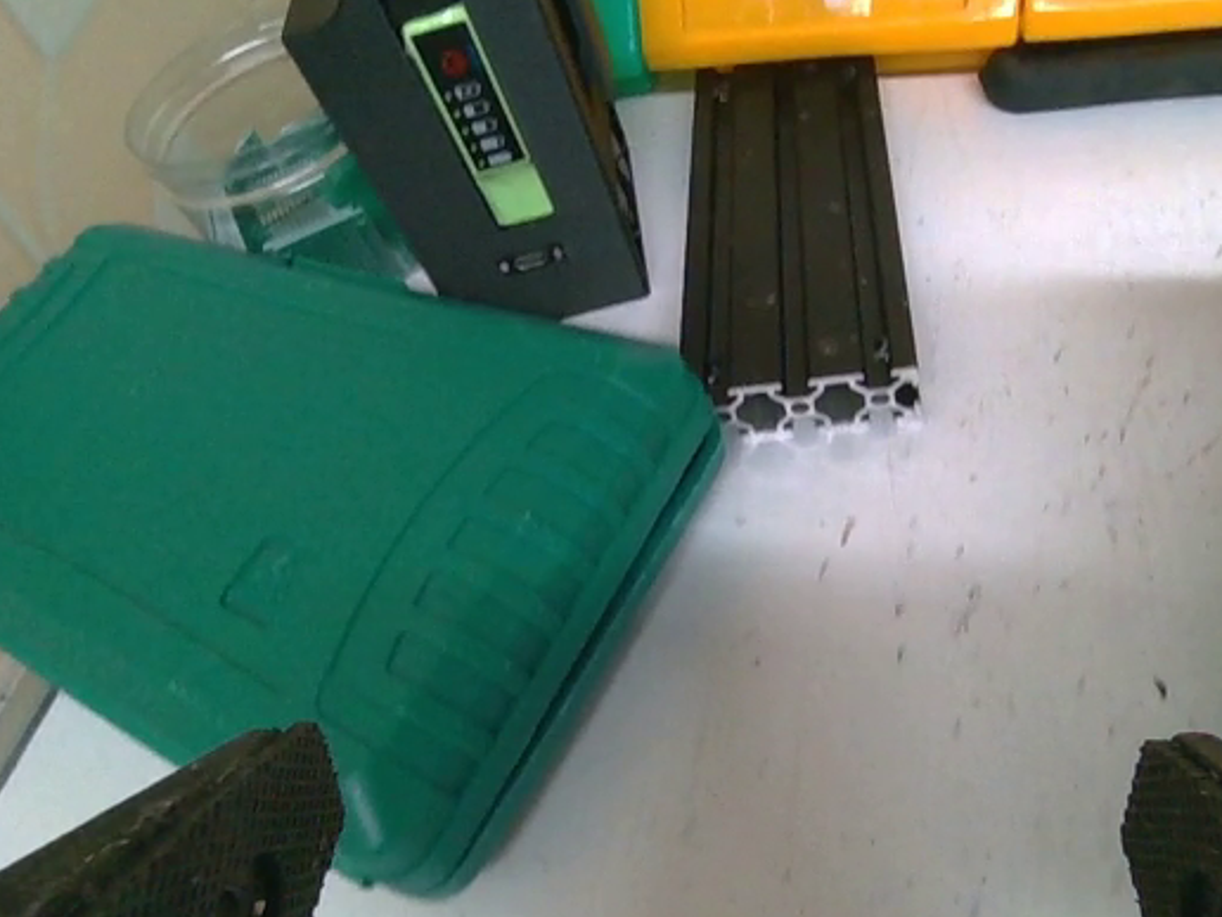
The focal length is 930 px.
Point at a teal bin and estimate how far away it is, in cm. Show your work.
Pixel: (268, 494)
Edge pixels: (149, 744), (409, 295)
Apparent span = √((409 - 149)² + (744 - 295)²) = 519 px
Physical span ≈ 11.4 cm
Depth = focal length × physical span / apparent span = 930 × 11.4 / 519 = 20.4 cm
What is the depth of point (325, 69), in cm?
21.1
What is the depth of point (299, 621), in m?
0.181
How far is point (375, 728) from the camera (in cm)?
16.5
